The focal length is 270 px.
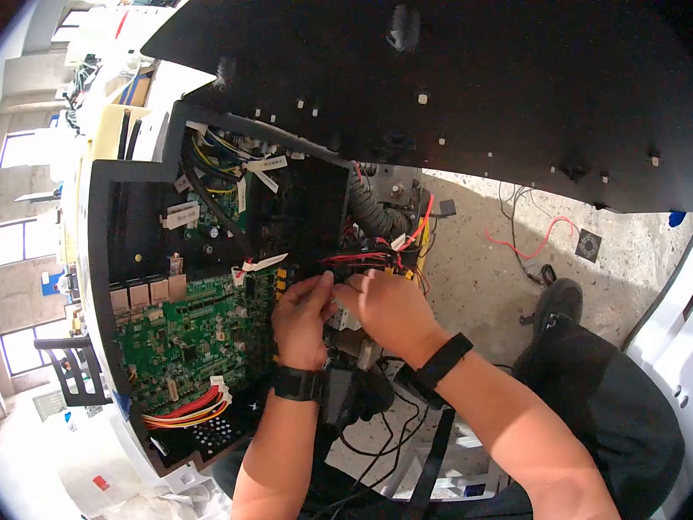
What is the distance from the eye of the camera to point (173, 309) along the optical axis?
0.184 metres

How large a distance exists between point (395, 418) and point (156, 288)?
0.741m

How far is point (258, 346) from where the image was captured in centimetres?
33.9

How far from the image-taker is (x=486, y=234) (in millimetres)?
530

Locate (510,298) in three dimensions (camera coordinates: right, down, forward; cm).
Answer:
(36.5, 8.0, 50.9)

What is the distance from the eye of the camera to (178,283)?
0.565 feet

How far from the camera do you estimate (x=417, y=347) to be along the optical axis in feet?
0.861

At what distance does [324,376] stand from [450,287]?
41.8 cm

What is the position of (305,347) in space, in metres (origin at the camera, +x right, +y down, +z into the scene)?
(-0.045, 0.096, 0.282)

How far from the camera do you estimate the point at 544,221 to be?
45.7 cm

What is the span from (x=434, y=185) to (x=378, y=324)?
0.429m

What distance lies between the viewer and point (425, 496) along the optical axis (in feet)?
0.959

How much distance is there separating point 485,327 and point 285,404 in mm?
486

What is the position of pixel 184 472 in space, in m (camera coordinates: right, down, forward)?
(-0.589, 0.759, 0.600)

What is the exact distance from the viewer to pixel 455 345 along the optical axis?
238 millimetres

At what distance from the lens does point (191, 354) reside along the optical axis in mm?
206

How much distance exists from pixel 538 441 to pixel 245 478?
0.309 m

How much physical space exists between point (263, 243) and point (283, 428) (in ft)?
0.704
